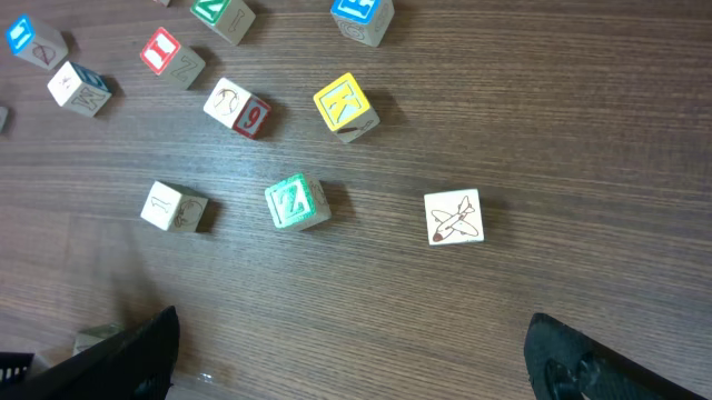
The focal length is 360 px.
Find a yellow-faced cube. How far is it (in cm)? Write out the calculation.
Pixel: (345, 107)
Opposite edges: (330, 85), (361, 133)
Apparent size = √((361 − 330)² + (133 − 85)²) = 57 px
True size ≈ 3.8 cm
Distance = focal length × true size ÷ apparent size = 360 × 3.8 ÷ 57 = 24.0 cm
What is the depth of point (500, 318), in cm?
21.9
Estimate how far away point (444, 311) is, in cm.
22.8
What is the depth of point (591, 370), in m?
0.07
